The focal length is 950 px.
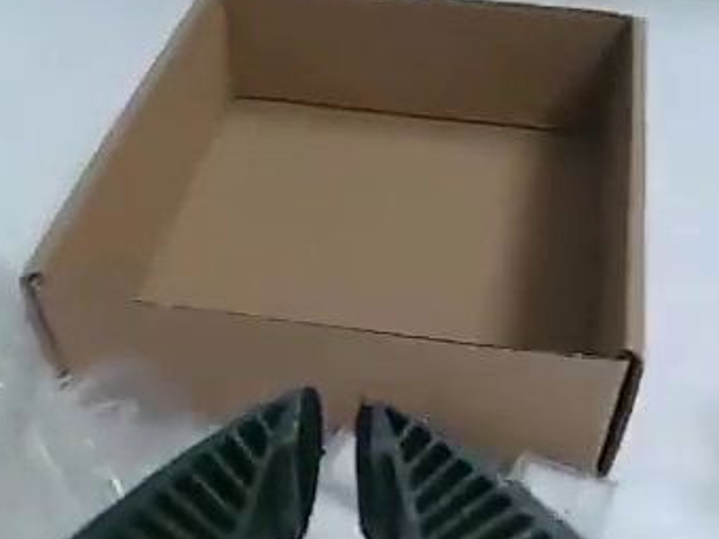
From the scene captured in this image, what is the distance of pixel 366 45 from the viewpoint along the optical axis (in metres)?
0.381

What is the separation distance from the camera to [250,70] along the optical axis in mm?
398

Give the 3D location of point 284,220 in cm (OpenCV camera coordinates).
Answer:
(-2.8, -1.8, 35.4)

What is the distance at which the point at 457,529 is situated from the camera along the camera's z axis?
0.339 ft

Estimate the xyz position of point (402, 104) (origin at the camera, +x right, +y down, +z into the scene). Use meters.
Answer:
(0.018, -0.069, 0.399)

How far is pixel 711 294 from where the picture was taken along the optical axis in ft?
1.111

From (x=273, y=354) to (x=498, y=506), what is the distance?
0.155 m

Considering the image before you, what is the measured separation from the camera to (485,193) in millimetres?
366

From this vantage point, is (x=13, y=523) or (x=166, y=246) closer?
(x=13, y=523)

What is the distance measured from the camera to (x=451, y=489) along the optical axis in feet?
0.369

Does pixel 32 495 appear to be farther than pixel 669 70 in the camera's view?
No

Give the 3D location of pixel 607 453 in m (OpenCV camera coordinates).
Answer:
(0.069, 0.051, 0.265)

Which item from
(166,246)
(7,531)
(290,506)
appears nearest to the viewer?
(290,506)

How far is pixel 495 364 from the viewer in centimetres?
24.4

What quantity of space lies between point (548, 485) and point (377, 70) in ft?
0.633

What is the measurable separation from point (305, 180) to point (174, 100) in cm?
5.9

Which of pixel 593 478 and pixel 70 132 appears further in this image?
pixel 70 132

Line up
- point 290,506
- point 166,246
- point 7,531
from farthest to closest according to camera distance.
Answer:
1. point 166,246
2. point 7,531
3. point 290,506

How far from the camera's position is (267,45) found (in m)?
0.389

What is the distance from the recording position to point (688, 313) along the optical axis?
33.0 centimetres

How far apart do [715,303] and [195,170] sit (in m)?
0.199

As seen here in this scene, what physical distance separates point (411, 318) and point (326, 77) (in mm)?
127

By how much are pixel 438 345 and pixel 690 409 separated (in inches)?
4.13
